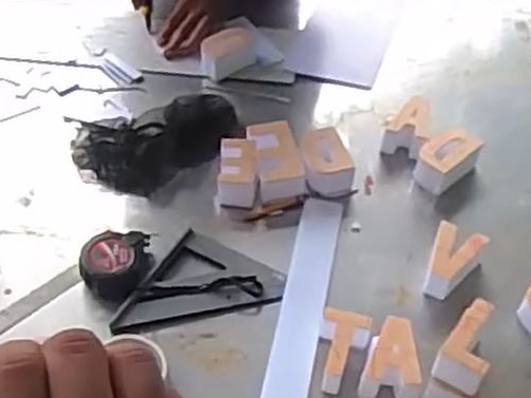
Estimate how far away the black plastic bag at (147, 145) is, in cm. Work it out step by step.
Edge pixels: (75, 167), (242, 126)
Real span ≈ 24.6 cm
Span in the image = √((242 − 75)² + (167 − 126)²) = 172 px
Focal length ≈ 740 px
Distance from the camera = focal length × real span ÷ span in the image = 740 × 24.6 ÷ 172 = 105.8 cm
